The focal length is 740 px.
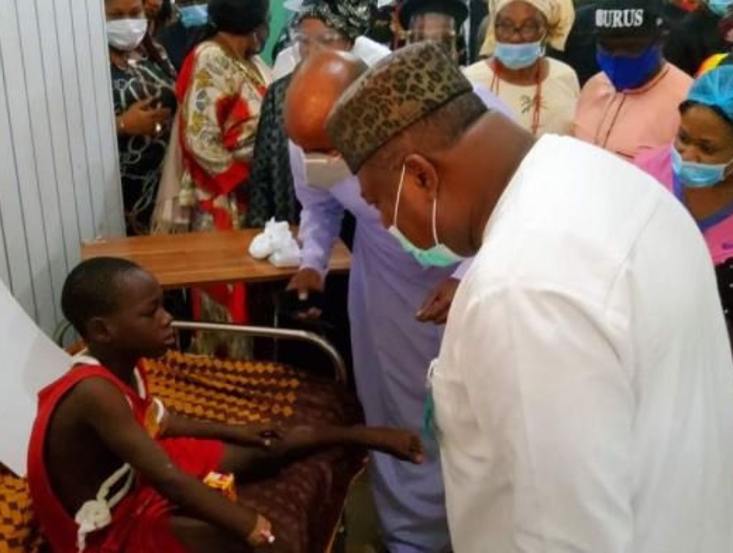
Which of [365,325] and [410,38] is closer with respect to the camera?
[365,325]

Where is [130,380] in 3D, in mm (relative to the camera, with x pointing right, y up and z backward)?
(-563, -247, -1752)

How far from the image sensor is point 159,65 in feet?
10.4

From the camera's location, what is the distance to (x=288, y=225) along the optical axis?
2.45 meters

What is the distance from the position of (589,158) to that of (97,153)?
2.25m

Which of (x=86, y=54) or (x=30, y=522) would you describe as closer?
(x=30, y=522)

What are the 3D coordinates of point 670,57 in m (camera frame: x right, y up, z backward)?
(1.39, 1.01, -3.49)

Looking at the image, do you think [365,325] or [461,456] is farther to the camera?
[365,325]

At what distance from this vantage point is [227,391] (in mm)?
2300

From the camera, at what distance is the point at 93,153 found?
2731 mm

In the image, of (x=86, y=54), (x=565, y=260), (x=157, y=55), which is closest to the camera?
(x=565, y=260)

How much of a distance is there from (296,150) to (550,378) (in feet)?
4.80

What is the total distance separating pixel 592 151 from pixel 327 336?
178 centimetres

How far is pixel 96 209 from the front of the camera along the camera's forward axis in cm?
279

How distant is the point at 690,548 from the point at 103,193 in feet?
8.04

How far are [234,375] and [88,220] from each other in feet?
2.90

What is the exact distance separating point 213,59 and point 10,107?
2.41ft

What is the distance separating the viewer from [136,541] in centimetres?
158

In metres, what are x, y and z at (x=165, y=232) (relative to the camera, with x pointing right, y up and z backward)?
(-0.77, 0.17, -2.84)

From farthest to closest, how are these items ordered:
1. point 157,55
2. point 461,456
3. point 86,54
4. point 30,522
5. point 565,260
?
point 157,55 > point 86,54 > point 30,522 > point 461,456 > point 565,260

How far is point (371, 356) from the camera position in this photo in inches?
87.6

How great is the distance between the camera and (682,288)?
0.88 metres

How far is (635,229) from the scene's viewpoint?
866 millimetres
